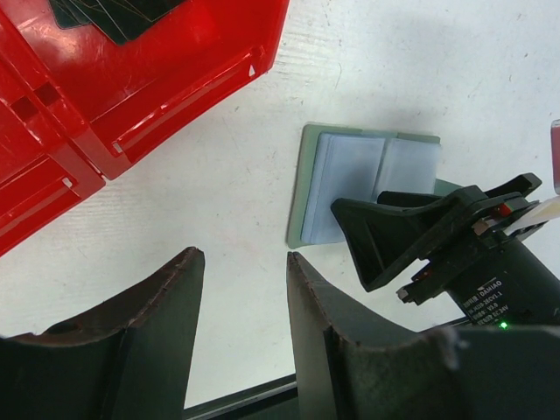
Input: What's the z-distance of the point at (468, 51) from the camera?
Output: Approximately 15 inches.
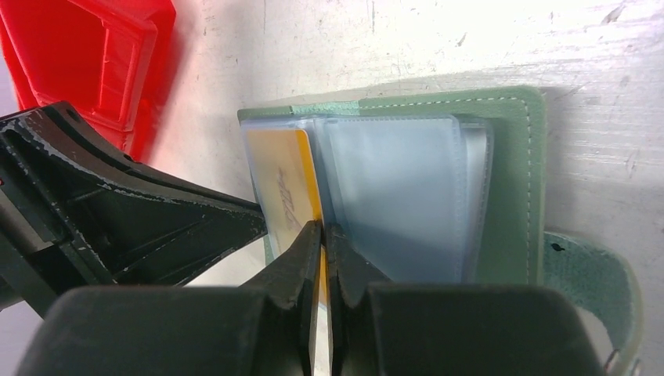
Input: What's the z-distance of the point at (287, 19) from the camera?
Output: Approximately 6 inches.
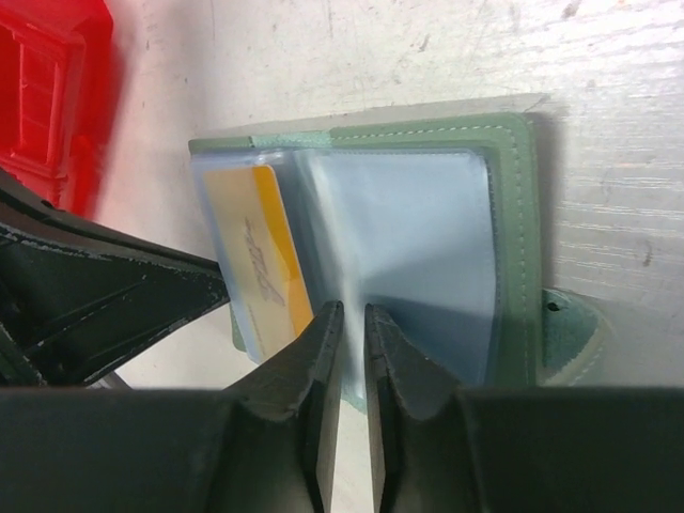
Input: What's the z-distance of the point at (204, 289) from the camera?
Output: Approximately 8 inches.
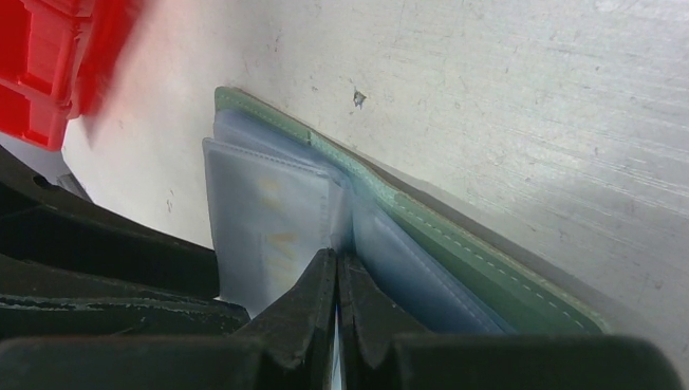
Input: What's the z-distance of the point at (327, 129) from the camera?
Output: Approximately 6 inches.
